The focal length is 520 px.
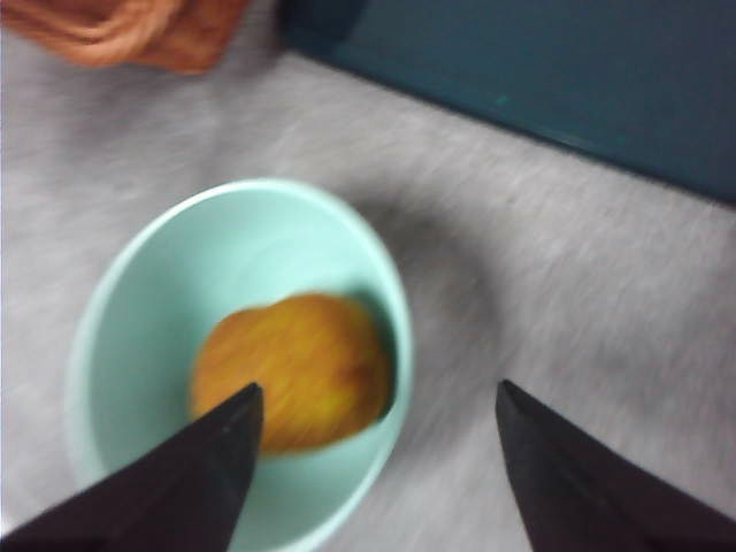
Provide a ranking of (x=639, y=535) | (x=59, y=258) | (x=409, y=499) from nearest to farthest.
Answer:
(x=639, y=535), (x=409, y=499), (x=59, y=258)

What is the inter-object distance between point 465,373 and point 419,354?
1.9 cm

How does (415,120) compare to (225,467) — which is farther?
(415,120)

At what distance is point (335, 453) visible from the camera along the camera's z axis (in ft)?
0.631

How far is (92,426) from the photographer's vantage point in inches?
6.95

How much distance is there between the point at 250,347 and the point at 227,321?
0.020m

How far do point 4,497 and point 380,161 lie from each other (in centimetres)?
24.3

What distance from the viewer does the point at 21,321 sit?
271 millimetres

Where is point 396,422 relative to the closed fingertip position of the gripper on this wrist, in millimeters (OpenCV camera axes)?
(5, 15, 32)

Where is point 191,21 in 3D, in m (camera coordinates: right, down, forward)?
(-0.083, -0.113, 0.232)

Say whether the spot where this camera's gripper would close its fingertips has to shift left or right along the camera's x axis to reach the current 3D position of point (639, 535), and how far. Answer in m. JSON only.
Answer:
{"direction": "right", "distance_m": 0.032}

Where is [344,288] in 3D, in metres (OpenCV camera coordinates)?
(-0.013, 0.005, 0.209)

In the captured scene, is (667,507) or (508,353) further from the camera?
(508,353)

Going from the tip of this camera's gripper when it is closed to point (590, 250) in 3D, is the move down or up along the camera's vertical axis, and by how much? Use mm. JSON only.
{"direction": "up", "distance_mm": 39}

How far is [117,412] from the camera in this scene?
0.185 m

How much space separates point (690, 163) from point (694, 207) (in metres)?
0.015

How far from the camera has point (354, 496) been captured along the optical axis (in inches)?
5.69

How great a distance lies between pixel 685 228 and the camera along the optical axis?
182 mm

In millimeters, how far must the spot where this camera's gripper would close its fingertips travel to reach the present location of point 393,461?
84

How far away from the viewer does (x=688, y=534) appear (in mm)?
66

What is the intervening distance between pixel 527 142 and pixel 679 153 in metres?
0.053

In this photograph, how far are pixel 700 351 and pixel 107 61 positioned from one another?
9.70 inches

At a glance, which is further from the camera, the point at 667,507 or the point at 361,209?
the point at 361,209

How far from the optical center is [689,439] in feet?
0.551

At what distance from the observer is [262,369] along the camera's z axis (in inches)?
6.61

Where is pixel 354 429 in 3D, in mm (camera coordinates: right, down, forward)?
(-7, 51, 170)

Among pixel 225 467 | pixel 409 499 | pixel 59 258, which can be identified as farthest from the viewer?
pixel 59 258
